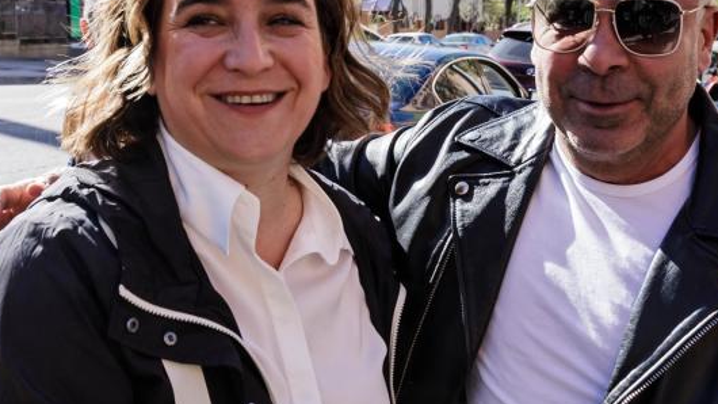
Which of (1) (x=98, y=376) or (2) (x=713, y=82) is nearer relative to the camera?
(1) (x=98, y=376)

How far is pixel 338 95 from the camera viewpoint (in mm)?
2114

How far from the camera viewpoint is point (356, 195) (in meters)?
2.35

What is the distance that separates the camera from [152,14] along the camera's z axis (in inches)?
68.9

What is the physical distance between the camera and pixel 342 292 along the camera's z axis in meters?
1.84

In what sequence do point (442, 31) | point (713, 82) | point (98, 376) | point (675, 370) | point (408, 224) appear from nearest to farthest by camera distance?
1. point (98, 376)
2. point (675, 370)
3. point (408, 224)
4. point (713, 82)
5. point (442, 31)

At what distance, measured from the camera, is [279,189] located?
6.21 ft

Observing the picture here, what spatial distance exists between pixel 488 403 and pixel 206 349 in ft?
2.14

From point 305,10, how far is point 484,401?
2.62 feet

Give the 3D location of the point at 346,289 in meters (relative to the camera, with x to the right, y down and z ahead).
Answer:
(-0.02, 0.16, 1.85)

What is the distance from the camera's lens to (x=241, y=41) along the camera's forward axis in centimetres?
170

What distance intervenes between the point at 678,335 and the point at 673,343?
0.02 metres

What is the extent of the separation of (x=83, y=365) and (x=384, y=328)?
0.64 m

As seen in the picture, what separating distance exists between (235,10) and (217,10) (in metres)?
0.03

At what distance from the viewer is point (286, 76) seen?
1.77 meters

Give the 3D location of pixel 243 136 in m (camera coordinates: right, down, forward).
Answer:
(-0.19, -0.11, 1.72)

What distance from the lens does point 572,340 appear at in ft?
5.96

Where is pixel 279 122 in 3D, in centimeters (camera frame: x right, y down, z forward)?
(-13, -14, 176)

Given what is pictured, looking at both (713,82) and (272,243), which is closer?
(272,243)

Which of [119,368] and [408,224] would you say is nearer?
[119,368]

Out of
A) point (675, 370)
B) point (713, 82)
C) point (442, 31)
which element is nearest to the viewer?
point (675, 370)

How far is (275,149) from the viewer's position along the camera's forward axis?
177cm

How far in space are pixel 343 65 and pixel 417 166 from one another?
27 centimetres
